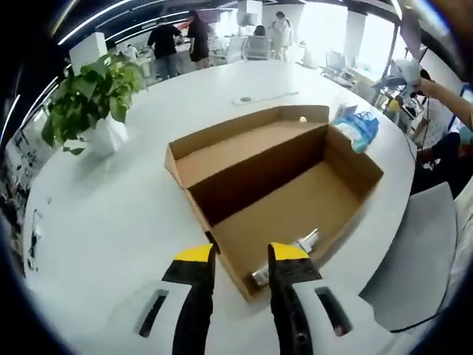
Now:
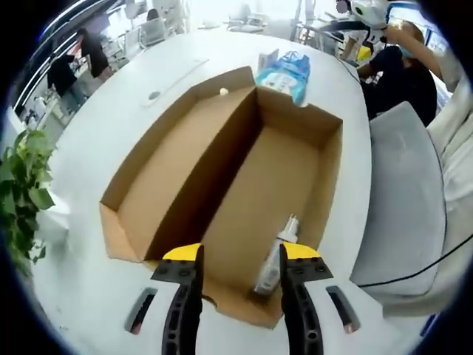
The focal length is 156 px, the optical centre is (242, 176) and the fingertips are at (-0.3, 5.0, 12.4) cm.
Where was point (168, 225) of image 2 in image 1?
[211, 186]
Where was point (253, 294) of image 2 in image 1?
[249, 279]
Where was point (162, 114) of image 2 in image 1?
[247, 114]
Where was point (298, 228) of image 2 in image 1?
[317, 242]
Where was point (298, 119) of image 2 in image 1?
[351, 161]
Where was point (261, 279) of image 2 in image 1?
[260, 272]
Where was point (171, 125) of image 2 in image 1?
[251, 127]
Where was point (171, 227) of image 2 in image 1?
[212, 189]
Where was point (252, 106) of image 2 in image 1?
[320, 137]
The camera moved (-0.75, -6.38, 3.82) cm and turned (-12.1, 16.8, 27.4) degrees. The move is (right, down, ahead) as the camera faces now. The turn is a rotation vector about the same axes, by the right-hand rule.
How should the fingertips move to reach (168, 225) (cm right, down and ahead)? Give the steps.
Match in image 1: (211, 186)
Lens distortion: too large to triangulate
Estimated depth ≈ 15.2 cm
Right of the camera ≈ -8.0 cm
Down from the camera ≈ 5.5 cm
From the fingertips = (right, down, depth) − fingertips = (-8.0, 5.5, 15.2) − (-0.3, 5.0, 12.4) = (-7.7, 0.5, 2.8) cm
Would the fingertips close on that exact spot? no
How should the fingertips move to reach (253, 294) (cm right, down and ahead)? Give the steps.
Match in image 1: (249, 279)
Lens distortion: too large to triangulate
Estimated depth ≈ 17.4 cm
Right of the camera ≈ 1.7 cm
Down from the camera ≈ 16.8 cm
From the fingertips = (right, down, depth) − fingertips = (1.7, 16.8, 17.4) − (-0.3, 5.0, 12.4) = (2.0, 11.8, 5.0) cm
Would the fingertips close on that exact spot? no
